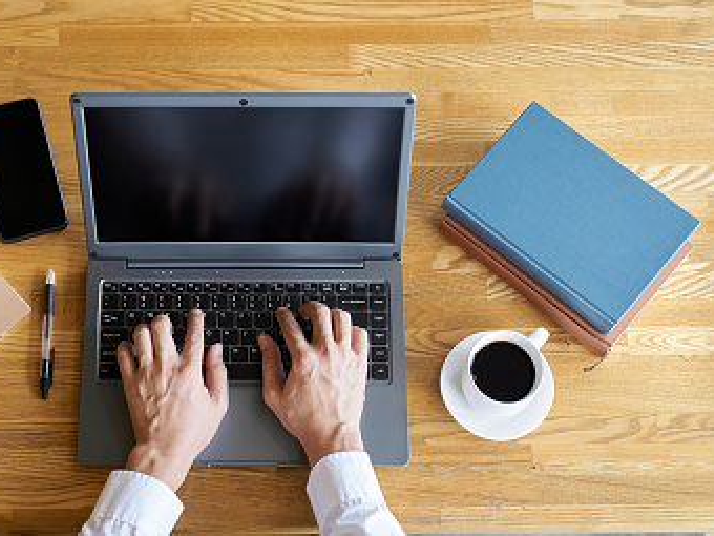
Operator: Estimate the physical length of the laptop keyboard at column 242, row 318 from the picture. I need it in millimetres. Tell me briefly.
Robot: I'd say 286 millimetres.
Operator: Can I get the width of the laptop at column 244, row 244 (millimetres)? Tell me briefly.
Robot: About 307 millimetres.
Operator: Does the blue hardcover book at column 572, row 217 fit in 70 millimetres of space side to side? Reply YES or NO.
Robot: NO
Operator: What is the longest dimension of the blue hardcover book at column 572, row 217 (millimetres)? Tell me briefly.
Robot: Estimated 209 millimetres.
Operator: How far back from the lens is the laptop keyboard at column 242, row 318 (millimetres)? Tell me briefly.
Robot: I'd say 1008 millimetres.
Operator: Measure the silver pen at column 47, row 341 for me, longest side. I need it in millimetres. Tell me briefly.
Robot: I'd say 127 millimetres.
